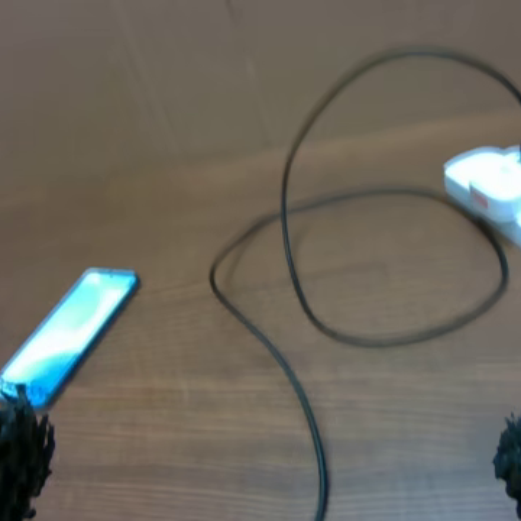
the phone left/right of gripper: left
